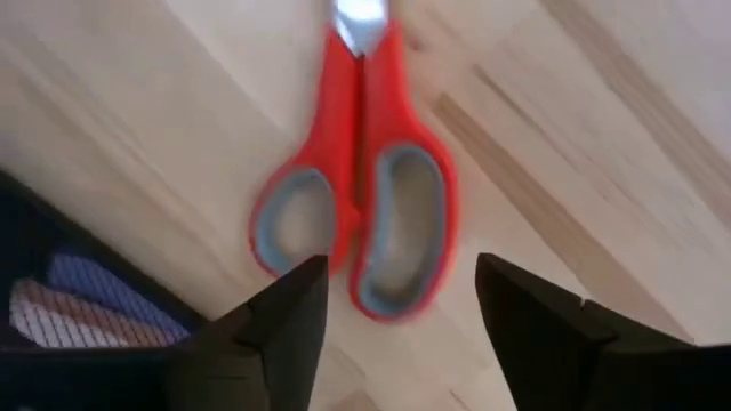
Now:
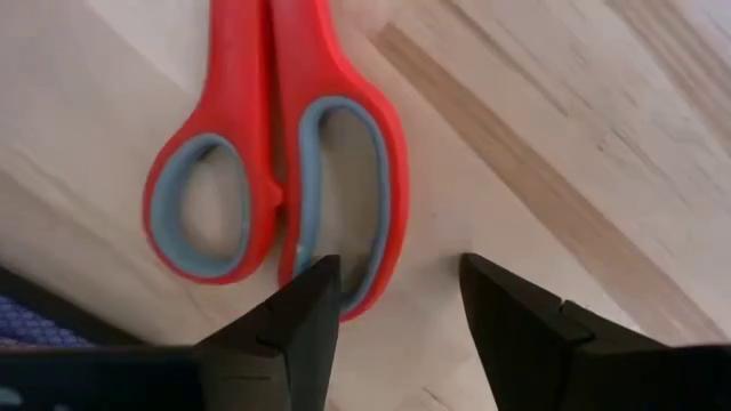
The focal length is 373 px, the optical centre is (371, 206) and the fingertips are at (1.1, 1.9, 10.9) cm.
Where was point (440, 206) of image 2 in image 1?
[477, 235]
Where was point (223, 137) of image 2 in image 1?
[318, 170]
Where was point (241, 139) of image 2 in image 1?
[332, 173]
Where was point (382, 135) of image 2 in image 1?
[440, 172]
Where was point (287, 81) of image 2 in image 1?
[367, 132]
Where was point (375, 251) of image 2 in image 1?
[428, 267]
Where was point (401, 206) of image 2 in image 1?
[450, 232]
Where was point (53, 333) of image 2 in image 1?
[149, 312]
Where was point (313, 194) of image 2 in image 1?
[384, 217]
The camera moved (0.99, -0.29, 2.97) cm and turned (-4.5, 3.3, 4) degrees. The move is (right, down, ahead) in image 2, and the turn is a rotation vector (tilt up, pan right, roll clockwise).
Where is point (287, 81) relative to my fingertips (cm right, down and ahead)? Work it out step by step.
Same point in image 1: (367, 132)
Lens distortion: small
Corrected for the turn = (367, 132) rotated by (4.5, -3.3, -4) degrees = (339, 102)
Parallax in x = 339 − 287 = 52 px
Pixels from centre = 339 − 371 = -32 px
Depth = (focal length × move right − pixels from centre × move ahead) / parallax = (373 × 0.99 − (-32) × 2.97) / 52 = (369.27 − (-95.04)) / 52 = 464.31 / 52 = 8.9 cm
Right of the camera = (x − centre x) × depth / focal length = (287 − 371) × 8.9 / 373 = -2.0 cm
Down from the camera = (y − centre y) × depth / focal length = (81 − 206) × 8.9 / 373 = -3.0 cm
Offset = (right, down, depth) − fingertips = (-2.0, -3.0, 8.9) − (1.1, 1.9, 10.9) = (-3.1, -4.9, -2.0) cm
If I closed now, would that point be between the fingertips? no
